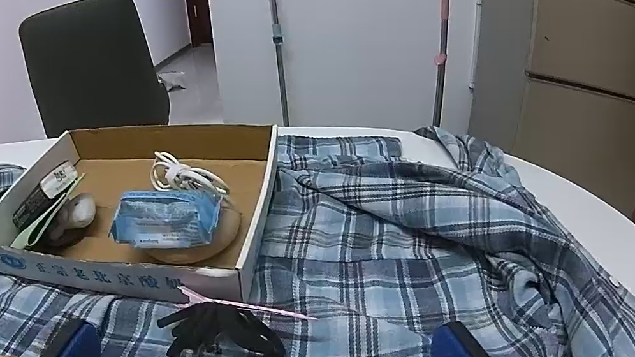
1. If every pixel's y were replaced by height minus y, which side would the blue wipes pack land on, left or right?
left
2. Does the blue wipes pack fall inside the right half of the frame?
no
